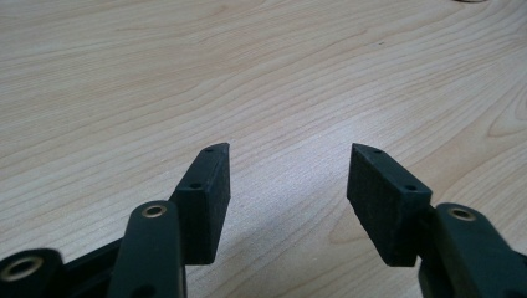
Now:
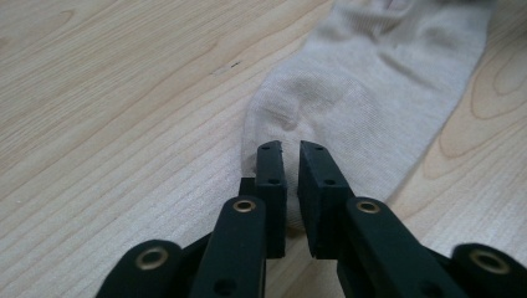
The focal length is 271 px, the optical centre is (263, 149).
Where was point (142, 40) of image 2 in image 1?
[315, 20]
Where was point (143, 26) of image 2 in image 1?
[314, 13]
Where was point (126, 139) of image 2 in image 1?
[317, 67]
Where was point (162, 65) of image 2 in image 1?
[332, 35]
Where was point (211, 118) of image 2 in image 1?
[370, 67]
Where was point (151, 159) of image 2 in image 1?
[335, 80]
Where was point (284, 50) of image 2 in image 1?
[412, 41]
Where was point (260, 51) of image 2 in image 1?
[396, 39]
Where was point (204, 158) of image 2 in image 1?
[369, 85]
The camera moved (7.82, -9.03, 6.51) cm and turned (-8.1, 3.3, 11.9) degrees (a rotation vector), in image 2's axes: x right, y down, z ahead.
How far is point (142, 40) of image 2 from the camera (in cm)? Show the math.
In image 1: (315, 20)
Lens distortion: small
With the camera's turn undone = (315, 20) rotated by (8.1, -3.3, -11.9) degrees = (269, -37)
Disparity in x = 269 - 142 = 127 px
Pixels from centre = 269 - 263 = 6 px
Depth = (focal length × move right - pixels from centre × move ahead) / disparity = (271 × 7.82 - 6 × 6.51) / 127 = (2119.22 - 39.06) / 127 = 2080.16 / 127 = 16.4 cm
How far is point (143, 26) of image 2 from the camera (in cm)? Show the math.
In image 1: (314, 13)
Lens distortion: small
With the camera's turn undone = (314, 13) rotated by (8.1, -3.3, -11.9) degrees = (266, -45)
Disparity in x = 266 - 143 = 123 px
Pixels from centre = 266 - 263 = 3 px
Depth = (focal length × move right - pixels from centre × move ahead) / disparity = (271 × 7.82 - 3 × 6.51) / 123 = (2119.22 - 19.53) / 123 = 2099.69 / 123 = 17.1 cm
